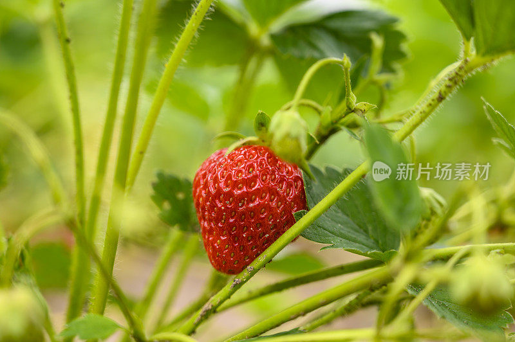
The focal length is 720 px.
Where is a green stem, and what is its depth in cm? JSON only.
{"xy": [318, 208], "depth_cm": 17.0}
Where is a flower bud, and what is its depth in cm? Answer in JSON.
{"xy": [288, 135], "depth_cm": 16.9}
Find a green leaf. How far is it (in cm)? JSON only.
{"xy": [342, 37], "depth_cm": 26.7}
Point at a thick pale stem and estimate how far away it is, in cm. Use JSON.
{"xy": [301, 281], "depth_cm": 20.1}
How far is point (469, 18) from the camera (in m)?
0.181
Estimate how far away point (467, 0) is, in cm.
17.9
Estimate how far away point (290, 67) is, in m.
0.292
